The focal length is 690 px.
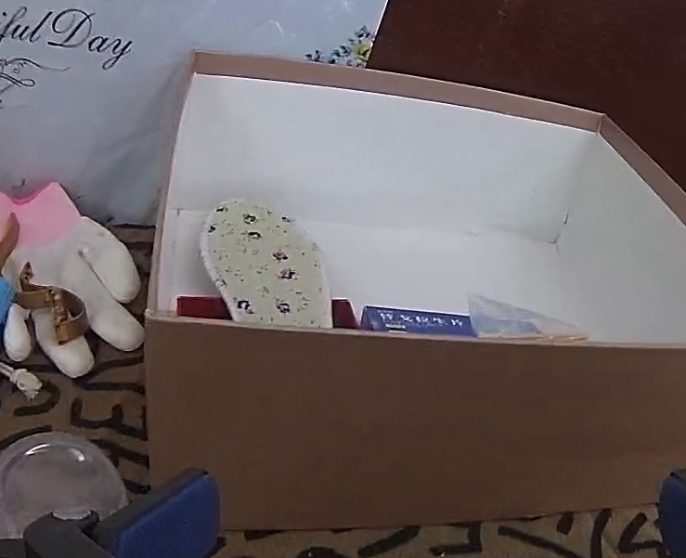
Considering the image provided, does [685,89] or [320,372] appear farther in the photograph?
[685,89]

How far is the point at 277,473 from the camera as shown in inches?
9.98

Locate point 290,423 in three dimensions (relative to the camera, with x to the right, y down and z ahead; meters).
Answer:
(-0.019, 0.050, 0.236)

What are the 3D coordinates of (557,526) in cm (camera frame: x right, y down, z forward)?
(10.1, 11.9, 30.6)

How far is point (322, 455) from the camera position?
25.0 centimetres

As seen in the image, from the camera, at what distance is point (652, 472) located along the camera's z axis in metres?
0.30

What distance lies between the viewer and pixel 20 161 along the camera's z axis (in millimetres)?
426

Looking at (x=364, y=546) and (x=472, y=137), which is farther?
(x=472, y=137)

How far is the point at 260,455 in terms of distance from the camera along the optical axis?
0.806 feet

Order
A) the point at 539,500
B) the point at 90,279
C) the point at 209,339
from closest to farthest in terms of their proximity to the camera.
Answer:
1. the point at 209,339
2. the point at 539,500
3. the point at 90,279

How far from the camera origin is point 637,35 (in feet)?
1.46

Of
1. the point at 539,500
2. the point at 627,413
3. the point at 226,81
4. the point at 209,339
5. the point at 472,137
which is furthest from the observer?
the point at 472,137

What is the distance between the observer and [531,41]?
0.44 m

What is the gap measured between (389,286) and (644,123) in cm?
24.0

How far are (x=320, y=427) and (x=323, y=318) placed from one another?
0.14m

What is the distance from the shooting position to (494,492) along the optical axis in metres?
0.29

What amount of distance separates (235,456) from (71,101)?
27.7 cm

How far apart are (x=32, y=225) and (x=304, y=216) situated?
7.38 inches

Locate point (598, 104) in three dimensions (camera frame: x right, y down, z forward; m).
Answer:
(0.183, -0.130, 0.471)

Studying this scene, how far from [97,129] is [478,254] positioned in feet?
0.91

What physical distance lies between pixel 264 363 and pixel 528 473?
13.4 centimetres

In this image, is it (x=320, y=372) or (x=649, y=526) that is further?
(x=649, y=526)

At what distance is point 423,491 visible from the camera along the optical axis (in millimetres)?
275
